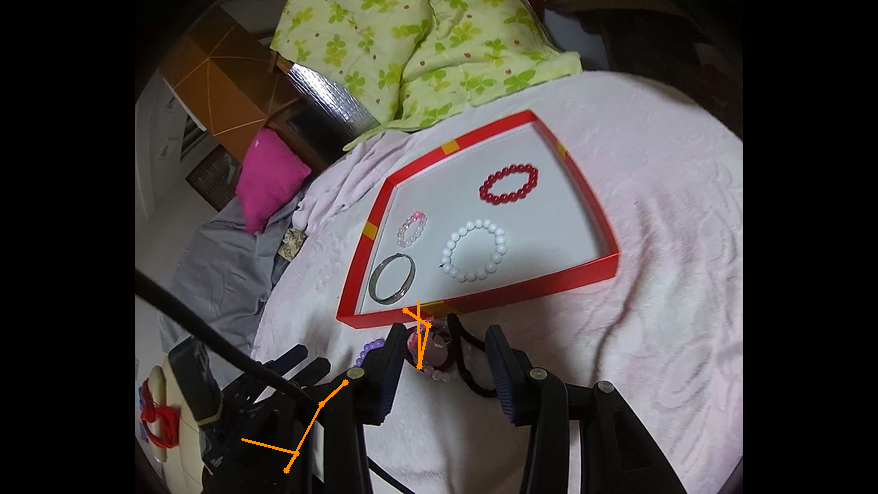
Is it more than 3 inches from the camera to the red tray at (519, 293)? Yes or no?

Yes.

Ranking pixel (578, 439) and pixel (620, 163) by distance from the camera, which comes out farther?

pixel (620, 163)

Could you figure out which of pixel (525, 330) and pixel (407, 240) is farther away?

pixel (407, 240)

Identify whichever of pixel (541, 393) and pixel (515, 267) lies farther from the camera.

pixel (515, 267)

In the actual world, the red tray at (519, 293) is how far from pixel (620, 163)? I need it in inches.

7.4

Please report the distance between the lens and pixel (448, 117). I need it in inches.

20.8

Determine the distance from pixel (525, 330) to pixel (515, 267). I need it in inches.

2.1

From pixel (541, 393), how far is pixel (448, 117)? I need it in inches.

25.2

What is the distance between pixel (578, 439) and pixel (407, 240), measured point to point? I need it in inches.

10.4

